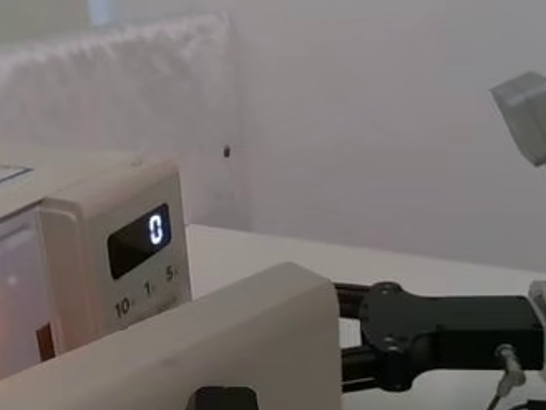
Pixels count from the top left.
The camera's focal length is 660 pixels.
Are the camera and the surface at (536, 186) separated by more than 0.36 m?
yes
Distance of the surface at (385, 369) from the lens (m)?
0.358 m
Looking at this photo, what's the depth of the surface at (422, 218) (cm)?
95.7 cm
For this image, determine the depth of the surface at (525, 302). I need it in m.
0.394 m
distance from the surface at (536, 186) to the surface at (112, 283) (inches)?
28.3 in
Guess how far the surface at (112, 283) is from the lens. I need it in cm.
30.9 cm
